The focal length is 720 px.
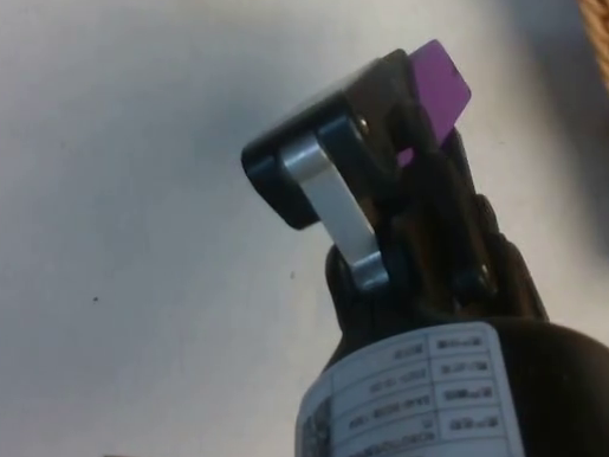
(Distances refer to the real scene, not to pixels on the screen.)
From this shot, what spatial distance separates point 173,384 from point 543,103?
27.4 cm

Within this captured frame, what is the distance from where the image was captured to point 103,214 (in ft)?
1.27

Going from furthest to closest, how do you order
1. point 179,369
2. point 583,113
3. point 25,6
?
point 179,369 > point 583,113 > point 25,6

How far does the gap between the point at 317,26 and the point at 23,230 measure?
7.48 inches

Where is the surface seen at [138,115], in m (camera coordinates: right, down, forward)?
(-0.082, -0.056, 0.358)

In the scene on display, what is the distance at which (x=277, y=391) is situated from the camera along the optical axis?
46.3 cm

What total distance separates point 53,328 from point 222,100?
0.18m

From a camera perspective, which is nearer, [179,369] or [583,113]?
[583,113]

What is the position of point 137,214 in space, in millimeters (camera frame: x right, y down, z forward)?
(-90, -7, 388)

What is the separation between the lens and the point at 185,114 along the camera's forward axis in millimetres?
359

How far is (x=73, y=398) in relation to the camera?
1.489 feet

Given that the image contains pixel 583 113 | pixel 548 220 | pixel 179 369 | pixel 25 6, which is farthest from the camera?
pixel 179 369

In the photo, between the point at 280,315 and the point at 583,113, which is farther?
the point at 280,315

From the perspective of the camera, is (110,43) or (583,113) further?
(583,113)

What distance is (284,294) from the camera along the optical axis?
42.3 centimetres

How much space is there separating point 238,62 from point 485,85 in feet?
0.41

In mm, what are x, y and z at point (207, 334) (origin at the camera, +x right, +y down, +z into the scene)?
(-59, 64, 434)

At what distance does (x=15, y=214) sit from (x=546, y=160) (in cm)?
28.4

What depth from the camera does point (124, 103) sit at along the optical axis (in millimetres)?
354

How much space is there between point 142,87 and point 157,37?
2.6 cm

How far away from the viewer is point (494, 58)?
354mm

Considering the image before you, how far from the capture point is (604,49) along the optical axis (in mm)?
285

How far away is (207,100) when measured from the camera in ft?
1.17
